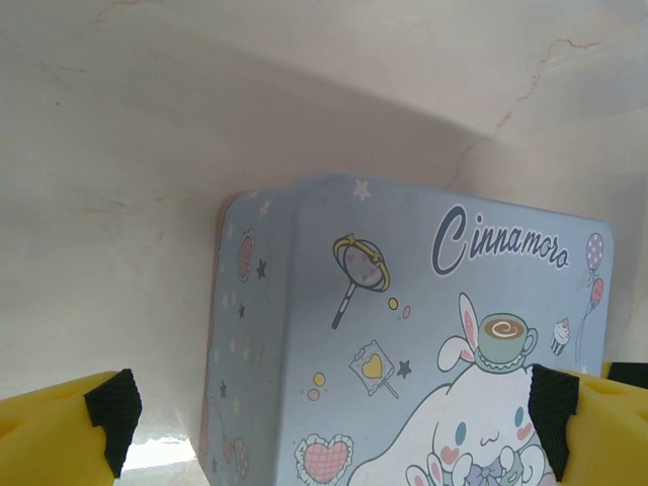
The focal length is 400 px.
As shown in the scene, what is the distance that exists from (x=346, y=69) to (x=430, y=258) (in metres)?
0.114

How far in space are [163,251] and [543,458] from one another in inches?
7.22

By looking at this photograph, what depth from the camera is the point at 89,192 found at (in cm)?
14.2

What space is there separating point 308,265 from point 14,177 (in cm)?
10.5

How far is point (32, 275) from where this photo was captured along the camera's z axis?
0.135 m

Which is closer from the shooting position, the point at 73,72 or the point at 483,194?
the point at 73,72

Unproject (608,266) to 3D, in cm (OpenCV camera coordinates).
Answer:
(13.7, 1.3, 19.1)

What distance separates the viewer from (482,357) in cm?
14.6

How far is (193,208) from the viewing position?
0.161 m

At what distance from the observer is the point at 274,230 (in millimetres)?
116

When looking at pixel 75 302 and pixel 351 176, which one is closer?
pixel 351 176

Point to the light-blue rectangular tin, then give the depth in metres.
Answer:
(405, 304), 0.125 metres

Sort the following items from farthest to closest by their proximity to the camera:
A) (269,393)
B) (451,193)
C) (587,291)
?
1. (587,291)
2. (451,193)
3. (269,393)

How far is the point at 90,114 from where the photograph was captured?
0.141m

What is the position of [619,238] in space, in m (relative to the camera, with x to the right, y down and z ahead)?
(0.265, -0.002, 0.355)

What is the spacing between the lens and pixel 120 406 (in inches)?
3.47

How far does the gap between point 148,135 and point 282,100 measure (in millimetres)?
60

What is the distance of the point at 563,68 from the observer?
0.962ft
